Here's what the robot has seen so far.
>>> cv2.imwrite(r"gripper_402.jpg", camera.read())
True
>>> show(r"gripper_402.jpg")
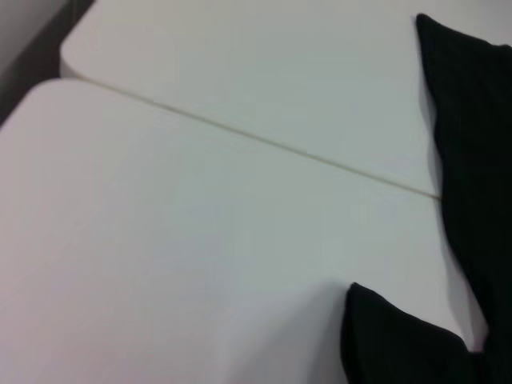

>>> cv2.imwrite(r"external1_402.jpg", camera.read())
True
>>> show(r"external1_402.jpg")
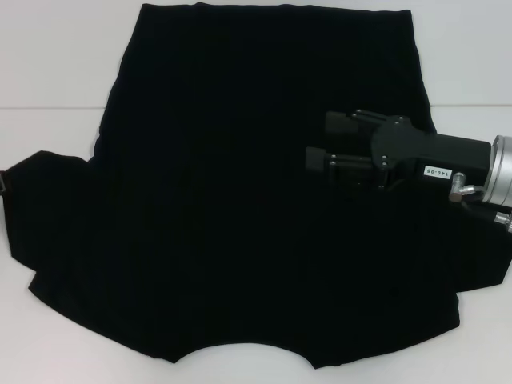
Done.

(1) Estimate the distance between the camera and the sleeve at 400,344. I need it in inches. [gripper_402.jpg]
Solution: Looks like 9.9 in.
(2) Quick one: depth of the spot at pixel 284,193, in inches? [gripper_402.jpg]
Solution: I'd say 11.9 in.
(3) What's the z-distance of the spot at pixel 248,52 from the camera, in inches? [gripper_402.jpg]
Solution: 15.7 in from the camera.
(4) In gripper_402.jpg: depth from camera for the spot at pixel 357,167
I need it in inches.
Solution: I'd say 13.6 in.
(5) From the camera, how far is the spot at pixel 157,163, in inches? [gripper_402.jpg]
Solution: The depth is 11.3 in.
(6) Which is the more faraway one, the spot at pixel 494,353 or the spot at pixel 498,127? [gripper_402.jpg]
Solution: That's the spot at pixel 498,127.
